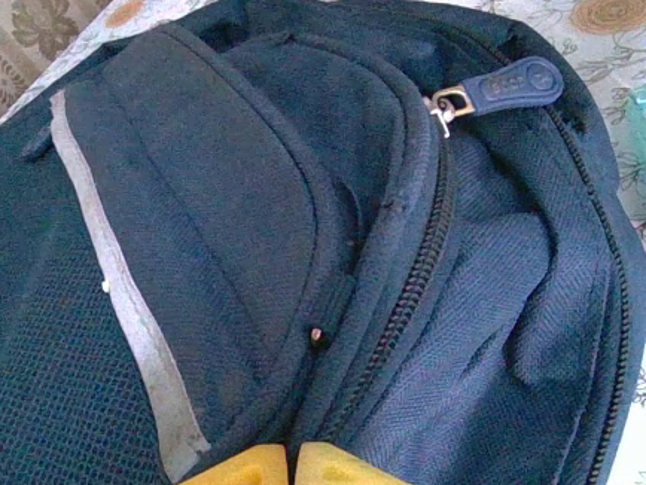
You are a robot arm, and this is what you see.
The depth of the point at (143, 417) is 5 inches.
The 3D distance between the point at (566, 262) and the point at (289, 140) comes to 3 inches.
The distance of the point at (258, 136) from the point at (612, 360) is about 4 inches.
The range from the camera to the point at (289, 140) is 5 inches.
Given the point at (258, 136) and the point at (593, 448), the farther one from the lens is the point at (258, 136).
